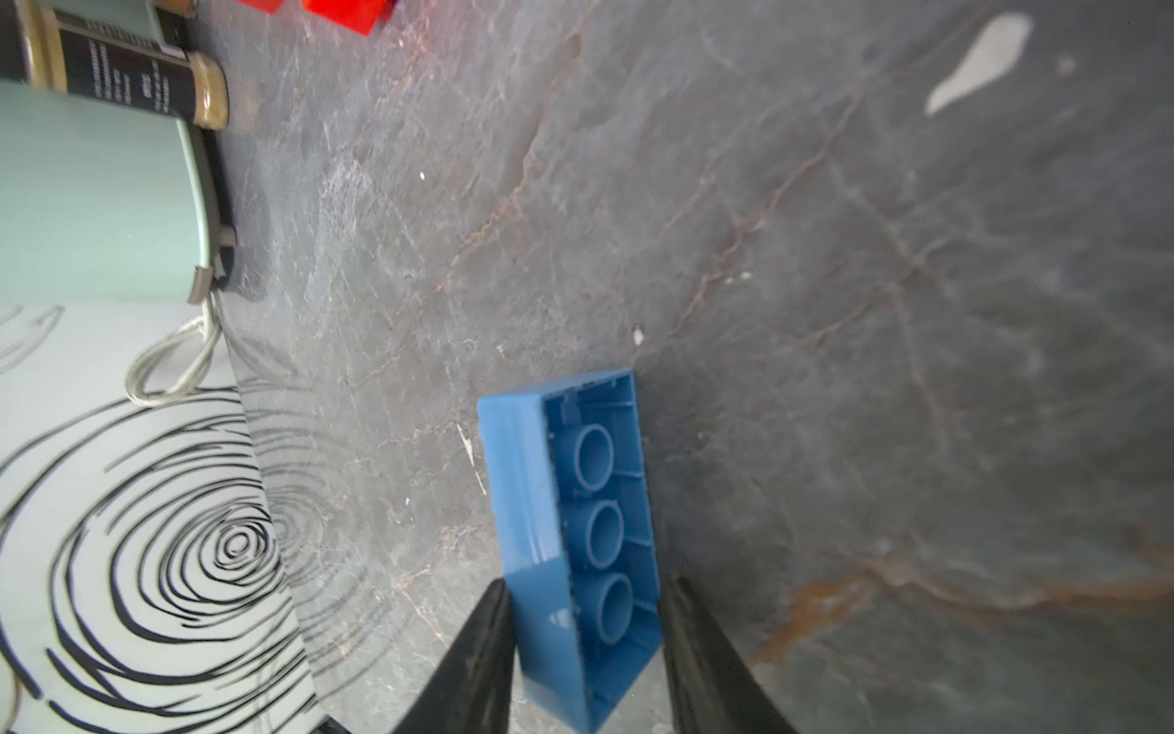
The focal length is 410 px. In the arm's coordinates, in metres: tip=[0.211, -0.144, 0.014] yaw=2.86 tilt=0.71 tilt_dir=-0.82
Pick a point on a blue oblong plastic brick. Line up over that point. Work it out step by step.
Blue oblong plastic brick: pixel (572, 508)
Where the gripper would land: (583, 601)
Offset right in the image ≈ 0.002 m
Offset up in the image ≈ 0.025 m
Image right, in the arm's axes = (cos(yaw), sin(yaw)) = (cos(2.86), sin(2.86)) = (-0.961, 0.278)
Image up, in the arm's axes = (-sin(yaw), cos(yaw)) = (-0.278, -0.961)
Move = offset right × image right + offset up × image up = 0.002 × (-0.961, 0.278) + 0.025 × (-0.278, -0.961) = (-0.009, -0.023) m
New position = tip + move = (0.211, -0.144) + (-0.009, -0.023) = (0.202, -0.167) m
Length of the move = √((-0.009)² + (-0.023)²) = 0.025 m
Lined up to begin with (within 0.02 m)? 0.025 ≥ 0.02, so no
